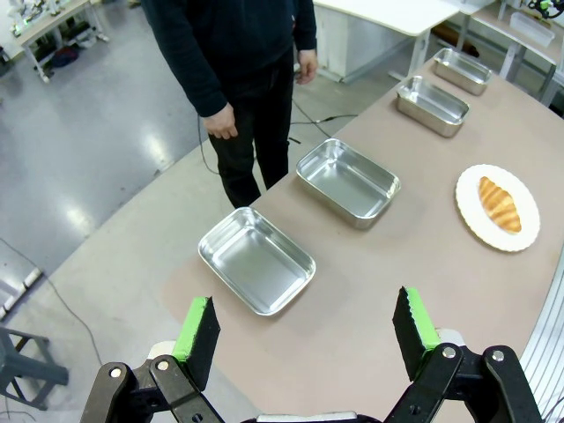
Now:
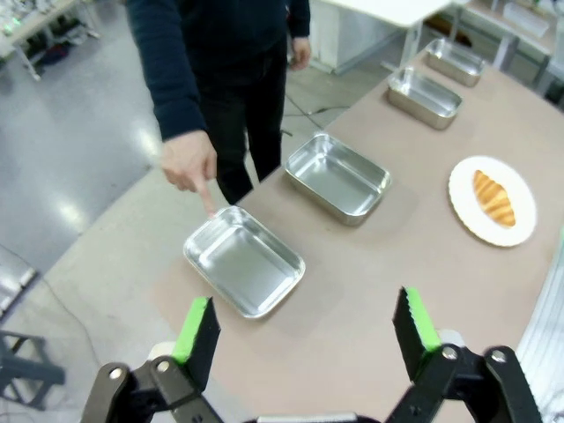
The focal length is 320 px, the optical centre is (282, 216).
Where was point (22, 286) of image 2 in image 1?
[26, 287]
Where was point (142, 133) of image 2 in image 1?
[150, 138]
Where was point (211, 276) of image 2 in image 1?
[224, 275]
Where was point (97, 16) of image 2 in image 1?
[106, 19]
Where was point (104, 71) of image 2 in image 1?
[113, 75]
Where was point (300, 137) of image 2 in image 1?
[309, 144]
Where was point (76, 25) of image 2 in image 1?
[85, 28]
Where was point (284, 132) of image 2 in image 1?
[292, 140]
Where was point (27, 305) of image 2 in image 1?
[32, 305]
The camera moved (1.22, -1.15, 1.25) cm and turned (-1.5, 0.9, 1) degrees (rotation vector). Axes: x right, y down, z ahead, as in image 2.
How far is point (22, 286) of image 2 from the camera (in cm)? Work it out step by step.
Same point in image 1: (26, 287)
Lens distortion: too large to triangulate
Depth: about 144.6 cm
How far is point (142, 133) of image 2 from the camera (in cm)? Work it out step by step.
Same point in image 1: (150, 138)
Lens distortion: too large to triangulate
Depth: about 200.8 cm
